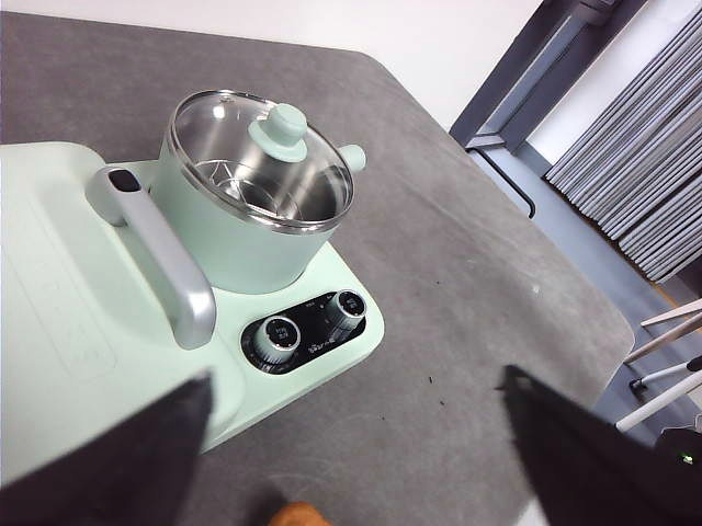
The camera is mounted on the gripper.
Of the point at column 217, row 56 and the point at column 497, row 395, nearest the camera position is the point at column 497, row 395.
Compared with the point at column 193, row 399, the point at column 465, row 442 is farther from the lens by 16.0 inches.
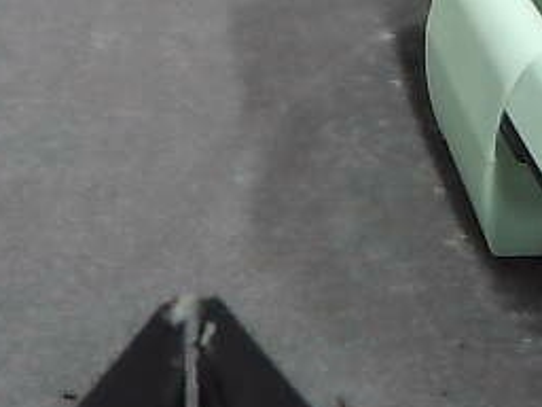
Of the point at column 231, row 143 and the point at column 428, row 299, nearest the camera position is the point at column 428, row 299.
